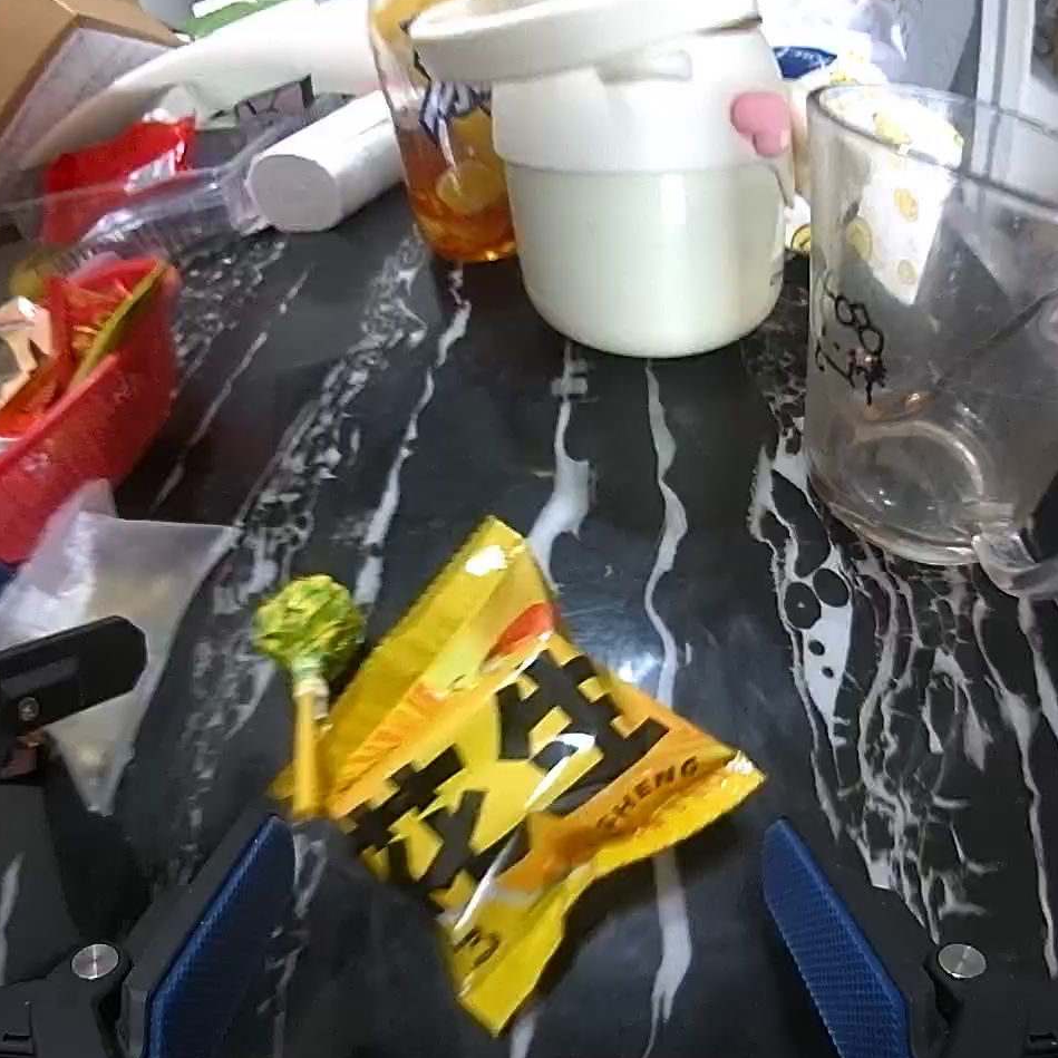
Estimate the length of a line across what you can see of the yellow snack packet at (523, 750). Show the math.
Actual span ≈ 5.5 cm
Opposite edges: (392, 882), (603, 671)
Span in the image = √((603 − 392)² + (882 − 671)²) = 298 px
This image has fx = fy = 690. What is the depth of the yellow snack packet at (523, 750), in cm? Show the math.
Depth = focal length × actual span ÷ span in the image = 690 × 5.5 ÷ 298 = 12.7 cm
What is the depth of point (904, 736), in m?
0.14
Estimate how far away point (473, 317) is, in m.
0.27
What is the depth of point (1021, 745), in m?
0.13
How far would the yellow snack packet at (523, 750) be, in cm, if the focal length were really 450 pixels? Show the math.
Depth = focal length × actual span ÷ span in the image = 450 × 5.5 ÷ 298 = 8.3 cm
